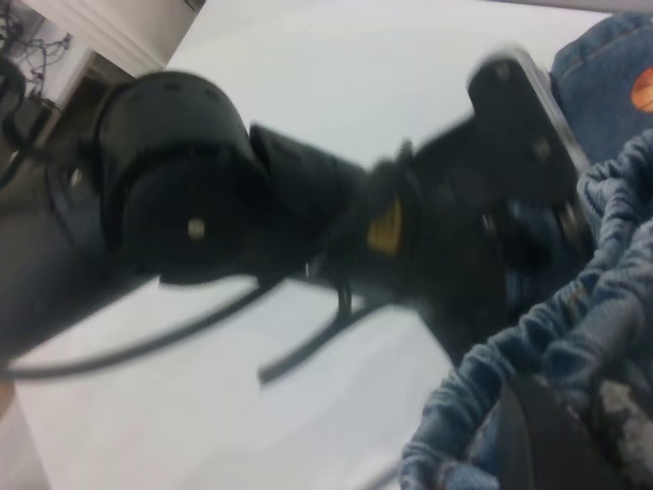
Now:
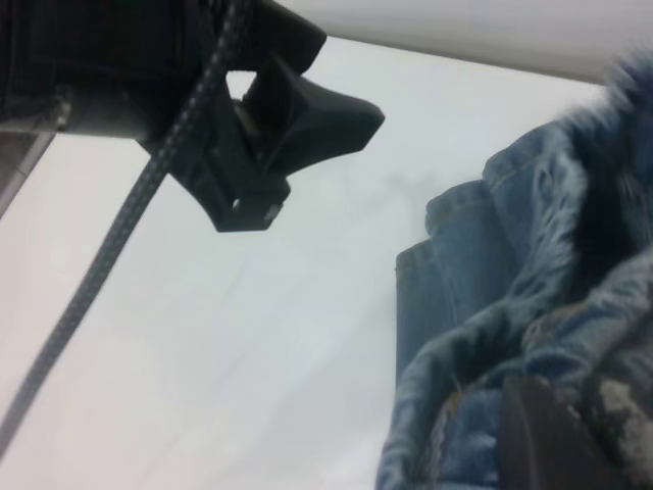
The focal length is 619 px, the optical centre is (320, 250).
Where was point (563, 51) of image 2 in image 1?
out of view
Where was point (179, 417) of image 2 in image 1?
[253, 370]
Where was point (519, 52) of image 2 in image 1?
out of view
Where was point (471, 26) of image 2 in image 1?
out of view
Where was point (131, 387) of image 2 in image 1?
[208, 343]
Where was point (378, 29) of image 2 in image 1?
out of view
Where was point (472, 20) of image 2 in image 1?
out of view
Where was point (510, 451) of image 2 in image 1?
on the gripper
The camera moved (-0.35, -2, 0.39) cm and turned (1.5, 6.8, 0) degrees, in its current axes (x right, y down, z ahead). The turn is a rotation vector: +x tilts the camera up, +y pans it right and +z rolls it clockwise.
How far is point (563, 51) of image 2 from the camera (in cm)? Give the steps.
In image 1: out of view, so can't triangulate
Estimated depth ≈ 47.1 cm
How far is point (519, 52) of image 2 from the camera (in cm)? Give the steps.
In image 1: out of view, so can't triangulate
Estimated depth ≈ 49.7 cm
